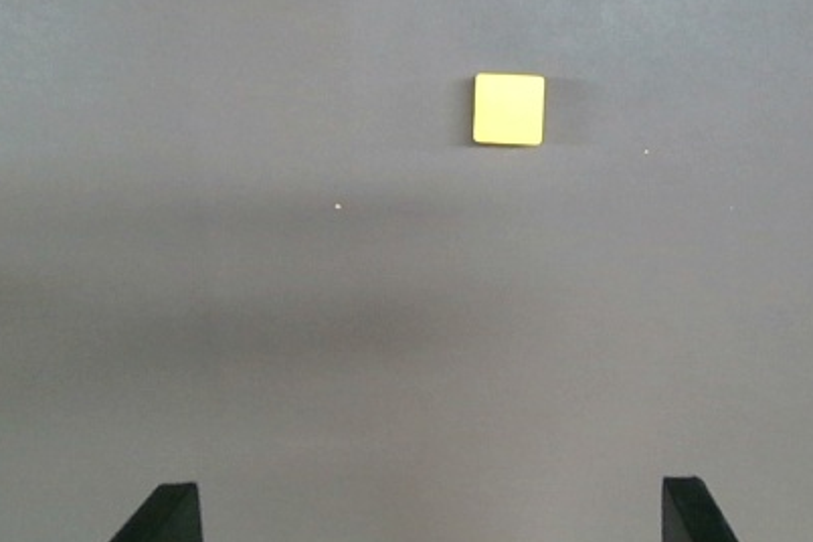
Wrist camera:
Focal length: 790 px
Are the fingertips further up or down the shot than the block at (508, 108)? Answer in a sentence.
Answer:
In the shot, the fingertips appear further down.
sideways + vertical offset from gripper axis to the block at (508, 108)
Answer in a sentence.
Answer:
Jog 3.2cm right and 8.5cm up.
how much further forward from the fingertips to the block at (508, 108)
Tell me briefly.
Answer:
Looks like 41.2cm.
